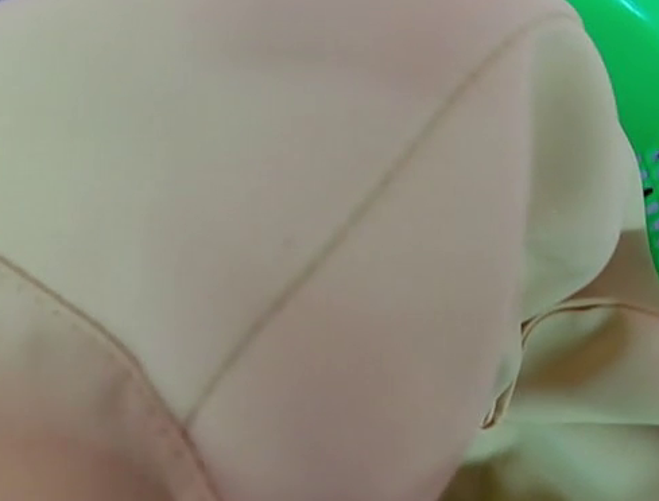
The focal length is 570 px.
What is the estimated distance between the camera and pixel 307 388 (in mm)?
67

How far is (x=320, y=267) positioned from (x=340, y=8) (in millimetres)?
42

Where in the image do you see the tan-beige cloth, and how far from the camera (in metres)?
[194,193], 0.074 metres

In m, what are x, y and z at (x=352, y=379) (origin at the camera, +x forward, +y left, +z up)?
(0.068, -0.003, -0.015)

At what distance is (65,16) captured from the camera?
82mm

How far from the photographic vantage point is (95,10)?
8.3 cm

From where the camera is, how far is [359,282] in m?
0.071

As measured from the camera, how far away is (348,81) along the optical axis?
0.080m

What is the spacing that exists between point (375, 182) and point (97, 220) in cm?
3.8

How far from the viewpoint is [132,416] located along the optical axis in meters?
0.064

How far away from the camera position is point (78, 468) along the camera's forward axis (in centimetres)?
6.0

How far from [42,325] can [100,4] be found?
5.4 cm

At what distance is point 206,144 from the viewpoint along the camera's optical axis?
0.250 ft

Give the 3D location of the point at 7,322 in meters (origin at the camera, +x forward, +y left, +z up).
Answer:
(0.067, 0.043, -0.009)

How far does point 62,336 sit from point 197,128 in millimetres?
34
